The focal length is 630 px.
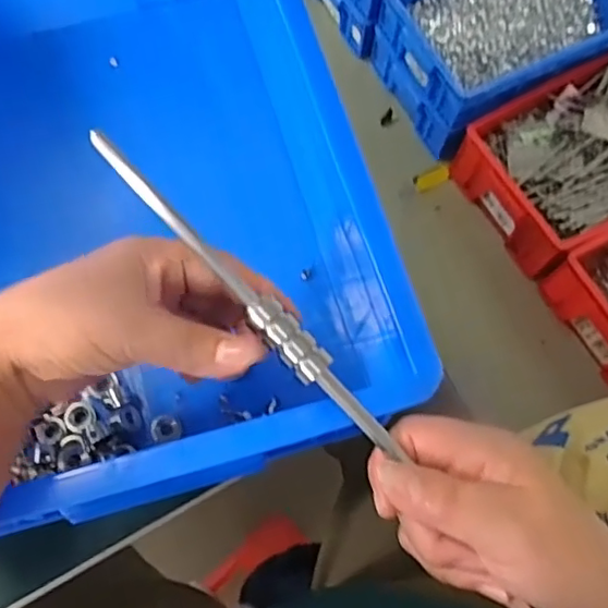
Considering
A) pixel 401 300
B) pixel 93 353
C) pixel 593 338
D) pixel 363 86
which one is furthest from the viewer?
pixel 363 86

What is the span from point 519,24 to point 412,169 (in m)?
0.349

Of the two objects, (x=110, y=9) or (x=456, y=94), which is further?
(x=456, y=94)

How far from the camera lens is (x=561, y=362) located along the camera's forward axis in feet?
4.198

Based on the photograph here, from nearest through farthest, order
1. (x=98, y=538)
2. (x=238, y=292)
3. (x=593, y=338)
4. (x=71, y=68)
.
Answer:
(x=238, y=292) → (x=98, y=538) → (x=71, y=68) → (x=593, y=338)

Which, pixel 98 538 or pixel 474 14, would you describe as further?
pixel 474 14

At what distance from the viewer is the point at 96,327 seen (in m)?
0.259

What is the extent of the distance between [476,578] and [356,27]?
55.08 inches

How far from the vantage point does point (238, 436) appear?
0.386 meters

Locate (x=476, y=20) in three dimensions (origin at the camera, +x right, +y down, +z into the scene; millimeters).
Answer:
(346, -573, 1337)

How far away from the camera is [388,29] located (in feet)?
4.542

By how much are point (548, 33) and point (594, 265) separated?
0.491 metres

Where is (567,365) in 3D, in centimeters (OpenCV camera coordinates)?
(51.7, 12.5, 127.5)

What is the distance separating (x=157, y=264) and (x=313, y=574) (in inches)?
17.85

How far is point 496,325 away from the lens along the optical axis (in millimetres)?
1327

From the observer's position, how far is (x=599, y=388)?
4.093 ft

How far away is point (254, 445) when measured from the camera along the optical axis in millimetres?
386

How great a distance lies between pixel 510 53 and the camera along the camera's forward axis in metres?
1.340

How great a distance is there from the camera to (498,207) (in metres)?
1.318

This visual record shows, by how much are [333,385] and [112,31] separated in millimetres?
386

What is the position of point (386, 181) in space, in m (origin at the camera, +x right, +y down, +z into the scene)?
(0.175, -0.264, 1.400)

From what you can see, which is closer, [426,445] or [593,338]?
[426,445]

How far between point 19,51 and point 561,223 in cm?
101.7
